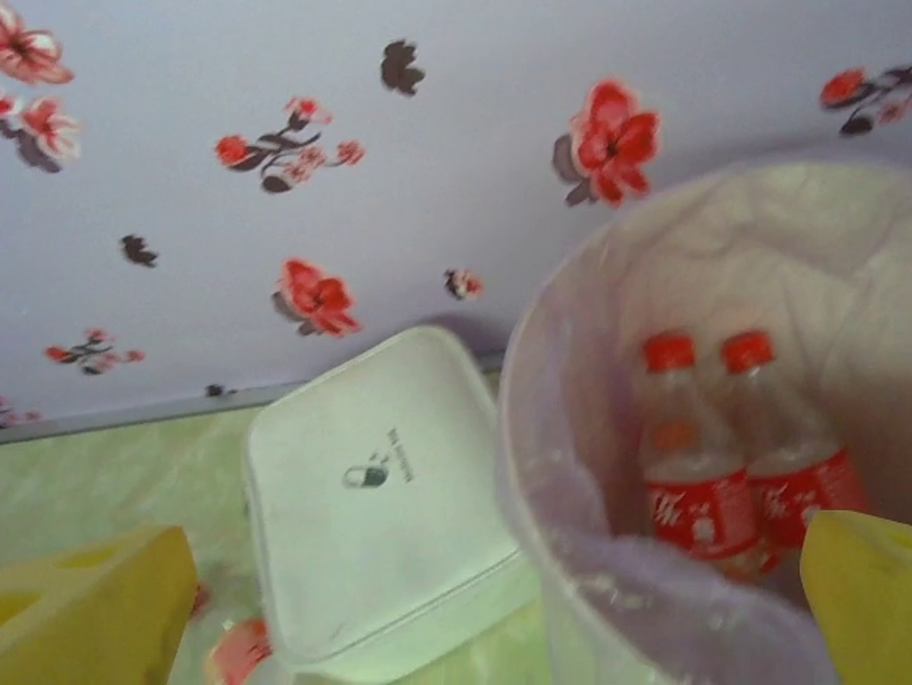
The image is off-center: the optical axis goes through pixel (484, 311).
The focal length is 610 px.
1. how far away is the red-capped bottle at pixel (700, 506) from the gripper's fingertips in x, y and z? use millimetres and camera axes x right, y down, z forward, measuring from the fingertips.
(125, 77, 261)
